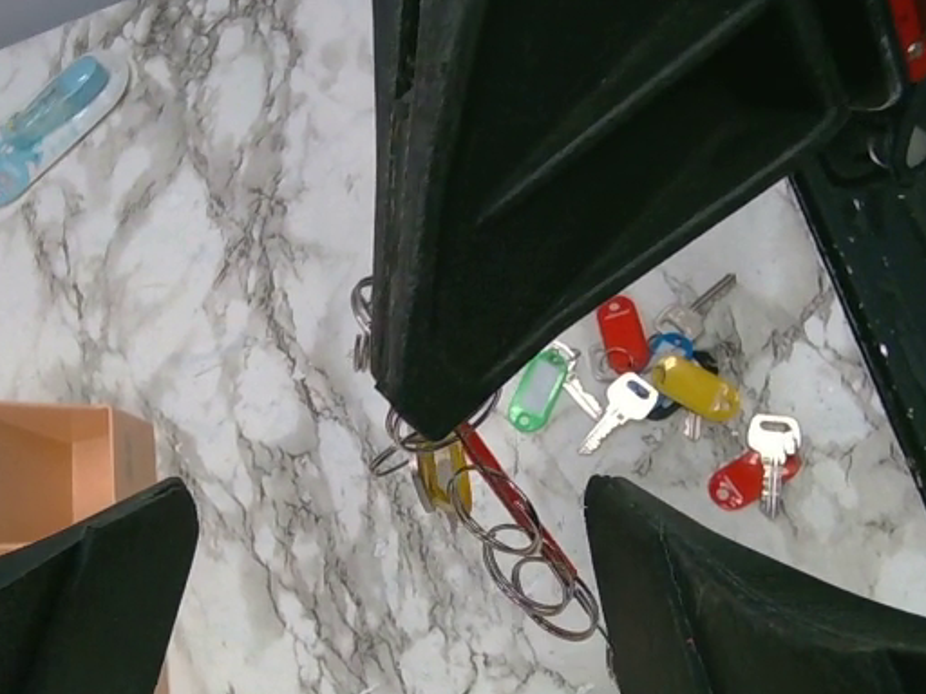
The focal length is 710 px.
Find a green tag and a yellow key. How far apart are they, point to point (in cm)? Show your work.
Green tag: at (539, 387), depth ≈ 40.2 cm
Yellow key: at (684, 382), depth ≈ 37.5 cm
Gap across the image ≈ 7.3 cm
Depth gap = 40.2 - 37.5 = 2.7 cm
Total distance = √(gap across the image² + depth gap²) = √(7.3² + 2.7²) = 7.8 cm
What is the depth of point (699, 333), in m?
0.389
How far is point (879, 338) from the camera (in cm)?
36.7
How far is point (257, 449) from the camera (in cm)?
43.8
